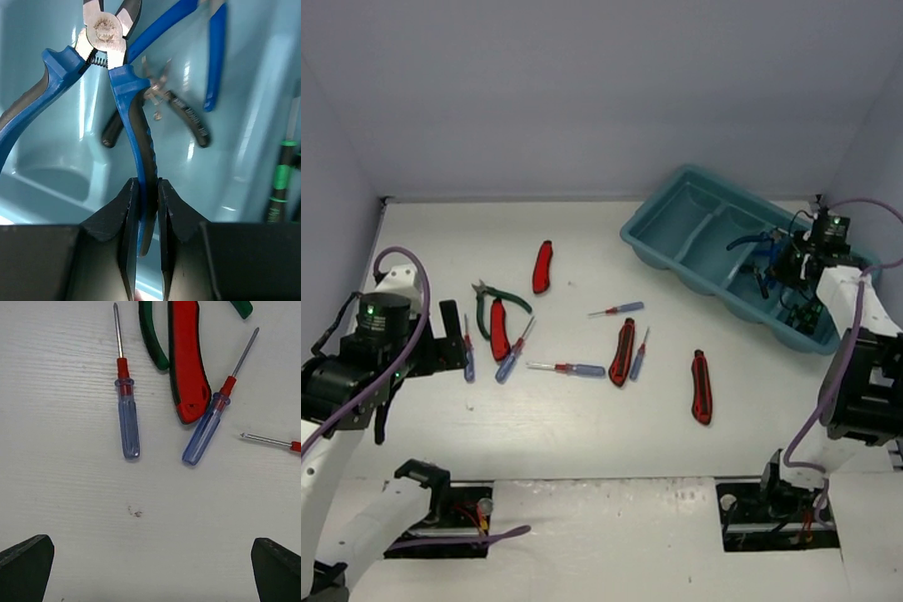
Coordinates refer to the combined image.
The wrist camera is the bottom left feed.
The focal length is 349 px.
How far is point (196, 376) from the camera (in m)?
0.35
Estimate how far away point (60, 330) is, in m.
0.35
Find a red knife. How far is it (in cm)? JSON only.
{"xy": [184, 352], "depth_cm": 35.1}
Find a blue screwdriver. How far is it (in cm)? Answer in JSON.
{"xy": [124, 401], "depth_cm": 35.2}
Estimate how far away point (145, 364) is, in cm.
36.4
